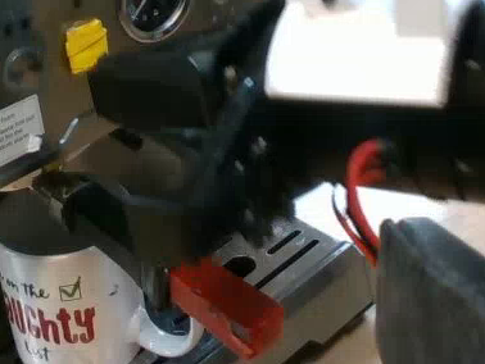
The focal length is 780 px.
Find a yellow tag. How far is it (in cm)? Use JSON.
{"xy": [86, 37], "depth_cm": 33.2}
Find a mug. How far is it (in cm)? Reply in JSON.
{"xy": [81, 323], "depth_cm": 43.2}
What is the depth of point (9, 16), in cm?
30.4
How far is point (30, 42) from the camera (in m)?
0.32
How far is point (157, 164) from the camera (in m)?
0.52
